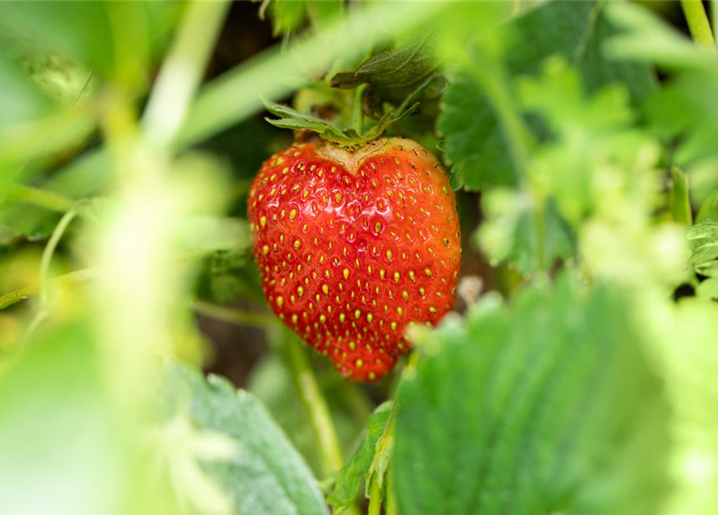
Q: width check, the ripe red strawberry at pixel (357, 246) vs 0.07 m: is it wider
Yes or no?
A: no
